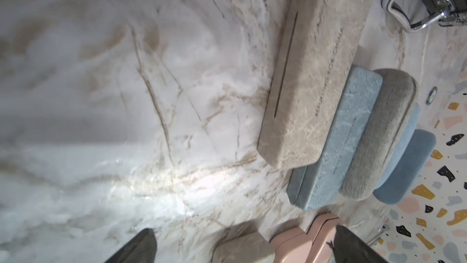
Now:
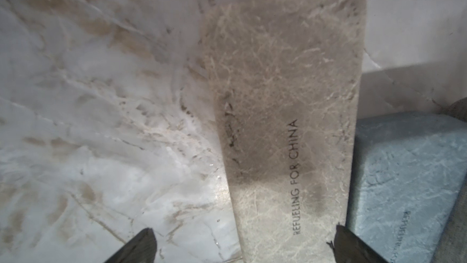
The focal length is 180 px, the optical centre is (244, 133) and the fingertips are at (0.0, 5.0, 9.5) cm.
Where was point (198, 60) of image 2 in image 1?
out of view
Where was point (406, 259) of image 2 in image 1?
[345, 155]
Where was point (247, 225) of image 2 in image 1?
[301, 94]
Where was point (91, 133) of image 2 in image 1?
out of view
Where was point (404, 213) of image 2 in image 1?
[354, 119]
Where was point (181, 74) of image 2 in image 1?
out of view
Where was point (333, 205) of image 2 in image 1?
[335, 100]
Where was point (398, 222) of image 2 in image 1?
[350, 125]
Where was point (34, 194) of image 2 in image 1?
[84, 6]
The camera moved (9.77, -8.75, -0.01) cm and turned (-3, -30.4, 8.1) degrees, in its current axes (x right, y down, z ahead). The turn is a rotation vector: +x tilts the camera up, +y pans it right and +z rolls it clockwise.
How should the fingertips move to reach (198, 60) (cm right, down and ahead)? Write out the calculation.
Match in image 1: out of view, so can't triangulate
Estimated depth ≈ 9.4 cm
Right of the camera ≈ -2.4 cm
Down from the camera ≈ -3.6 cm
From the fingertips = (right, down, depth) − fingertips = (-2.4, -3.6, 9.4) − (0.0, 5.0, 9.5) = (-2.4, -8.6, -0.1) cm
Between the fingers? no
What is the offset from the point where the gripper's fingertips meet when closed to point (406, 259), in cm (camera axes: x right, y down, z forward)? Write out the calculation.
Match in image 1: (345, 155)
Lens distortion: small
Without the rotation = (345, 155) rotated by (3, 30.4, -8.1) degrees = (554, 123)
Shift in x = 554 − 406 = 148 px
Pixels from centre = 554 − 244 = 310 px
Depth = (focal length × move right − pixels from centre × move ahead) / shift = (180 × 9.77 − 310 × (-0.01)) / 148 = (1758.6 − (-3.1)) / 148 = 1761.7 / 148 = 11.9 cm
Right of the camera ≈ 10.7 cm
Down from the camera ≈ 7.8 cm
From the fingertips = (right, down, depth) − fingertips = (10.7, 7.8, 11.9) − (0.0, 5.0, 9.5) = (10.7, 2.8, 2.4) cm
Between the fingers? no
